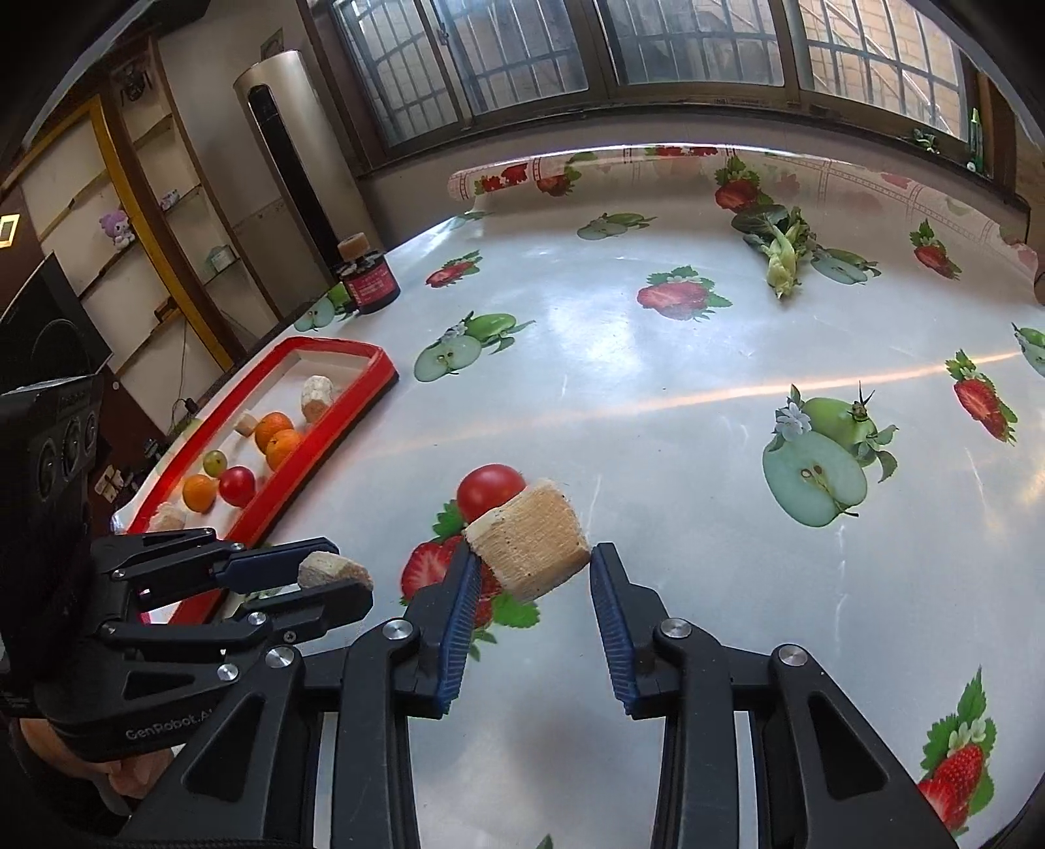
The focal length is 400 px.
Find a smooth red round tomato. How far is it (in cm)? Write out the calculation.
Location: (488, 488)
Opposite edges: (458, 504), (516, 471)
Span in pixels = √((516 - 458)² + (504 - 471)²) = 67 px
Physical span ≈ 3.1 cm
Depth = focal length × physical span / span in pixels = 400 × 3.1 / 67 = 18.5 cm
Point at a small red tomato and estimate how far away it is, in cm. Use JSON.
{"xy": [237, 482], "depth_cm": 24.5}
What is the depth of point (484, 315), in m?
0.340
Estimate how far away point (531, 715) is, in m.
0.134
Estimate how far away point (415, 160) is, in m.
1.450
